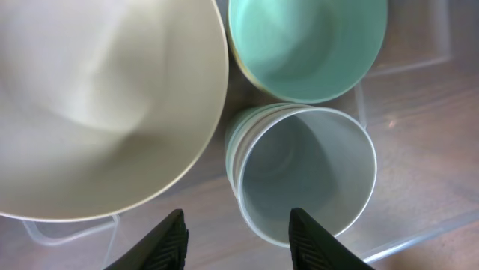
Gripper needs to go left or right to reach the cup at (275, 176)?
[A] left
[B] right
B
Figure out whether the small green bowl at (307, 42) lies left or right of the hand.
[A] left
[B] right
B
Forward gap along the approach axis between gripper tips and the small green bowl?
[A] 8.3 cm
[B] 23.0 cm
[C] 11.7 cm
[D] 16.4 cm
D
I'm the arm. In my wrist camera, how far is the small green bowl above or below where I'm pointing?
[A] down by 5.1 cm
[B] up by 5.1 cm
B
